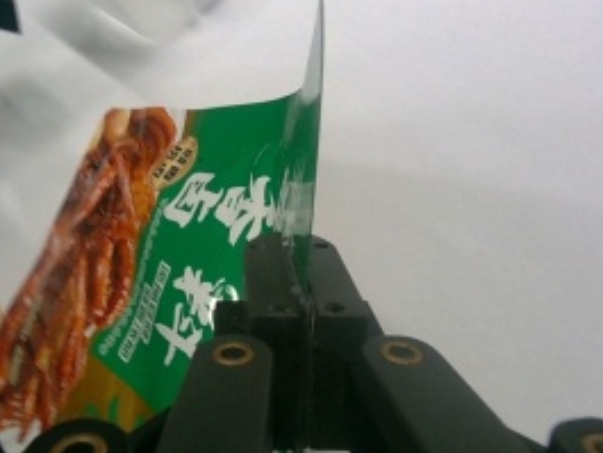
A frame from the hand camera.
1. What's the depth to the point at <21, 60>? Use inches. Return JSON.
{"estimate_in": 14.8}
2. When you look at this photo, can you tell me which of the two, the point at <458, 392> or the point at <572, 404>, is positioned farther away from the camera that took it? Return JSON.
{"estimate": "point at <572, 404>"}
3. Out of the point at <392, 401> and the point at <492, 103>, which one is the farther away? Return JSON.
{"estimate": "point at <492, 103>"}
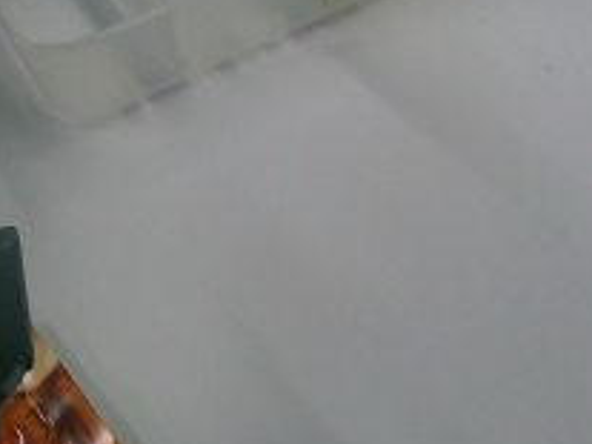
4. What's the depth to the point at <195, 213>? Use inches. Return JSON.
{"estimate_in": 9.6}
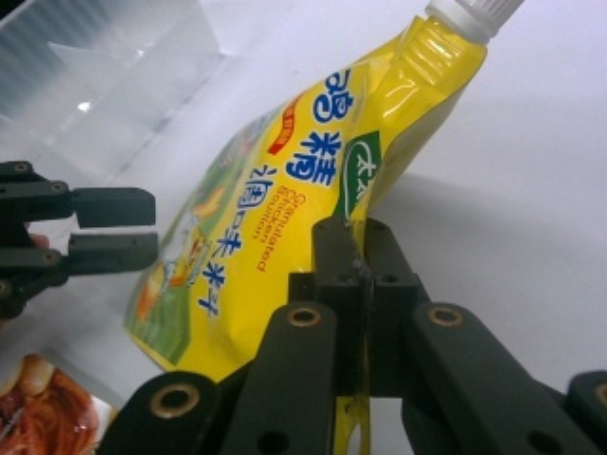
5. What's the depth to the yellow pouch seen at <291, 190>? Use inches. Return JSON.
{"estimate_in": 5.2}
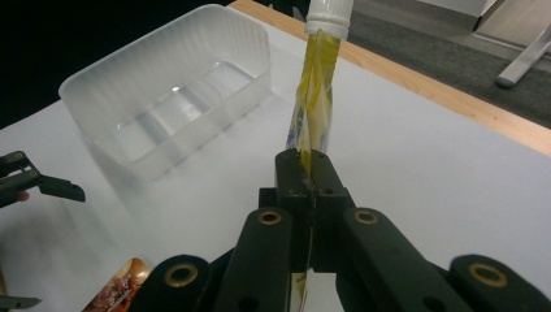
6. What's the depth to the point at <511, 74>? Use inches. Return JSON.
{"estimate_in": 46.3}
